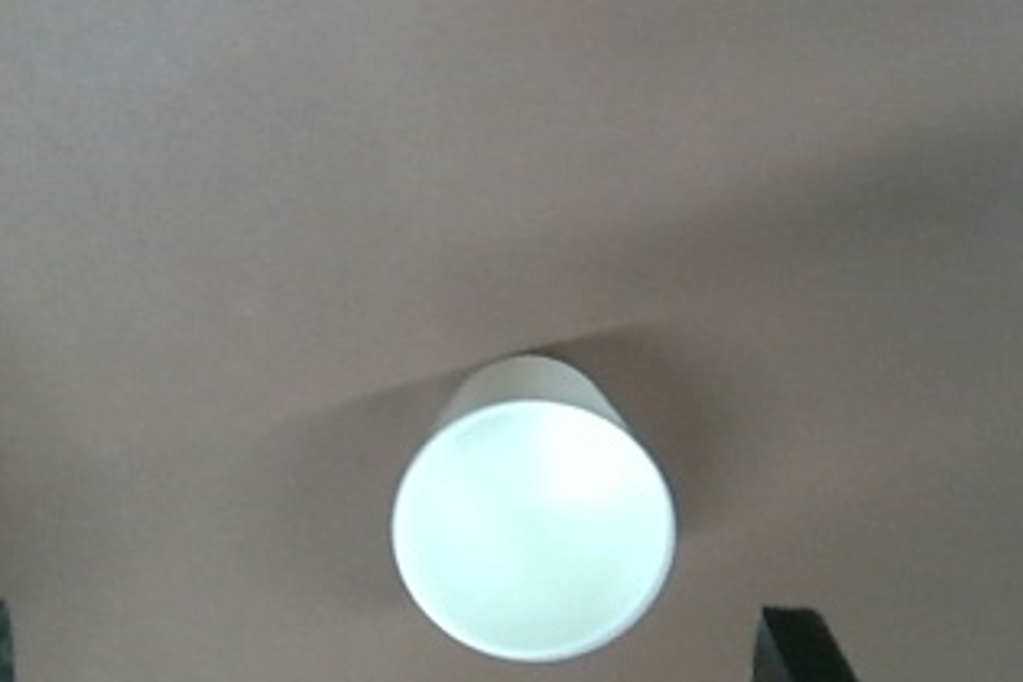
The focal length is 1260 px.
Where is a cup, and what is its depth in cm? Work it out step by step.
Position in the image: (534, 511)
Edges: (422, 446), (658, 590)
Size in the image = sqrt((658 - 422)**2 + (590 - 446)**2) = 276 px
Actual size ~ 7.8 cm
Distance from the camera = focal length * actual size / size in the image = 1260 * 7.8 / 276 = 35.6 cm
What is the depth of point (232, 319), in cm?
42.9
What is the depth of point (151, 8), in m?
0.413
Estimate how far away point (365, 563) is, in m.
0.441
